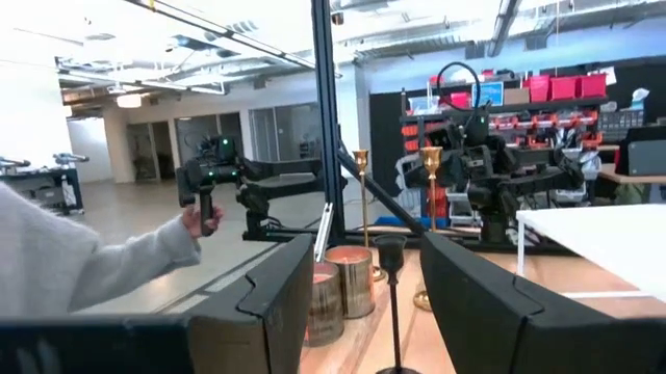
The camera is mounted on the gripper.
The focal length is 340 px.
[request] Distance of the black holder located at (389, 243) from the gripper fingertips? Tell me briefly.
[reply] Estimated at 218 millimeters.
